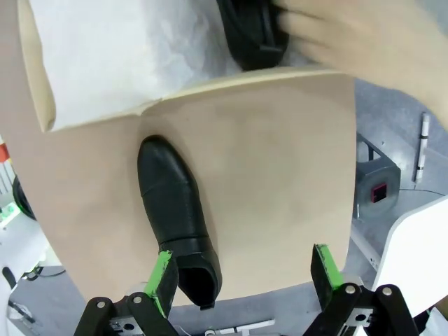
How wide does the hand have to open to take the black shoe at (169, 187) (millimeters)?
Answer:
77 millimeters
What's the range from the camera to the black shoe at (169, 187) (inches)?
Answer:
13 inches
